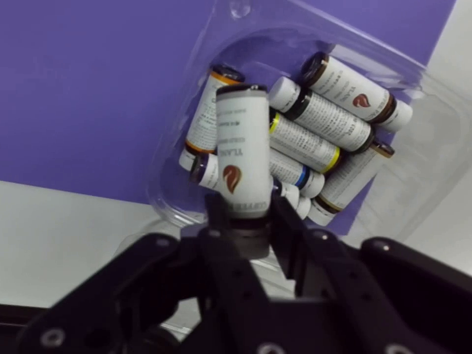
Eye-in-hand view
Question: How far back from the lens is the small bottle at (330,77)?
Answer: About 23.4 cm from the camera.

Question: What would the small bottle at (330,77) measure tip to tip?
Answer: 8.1 cm end to end.

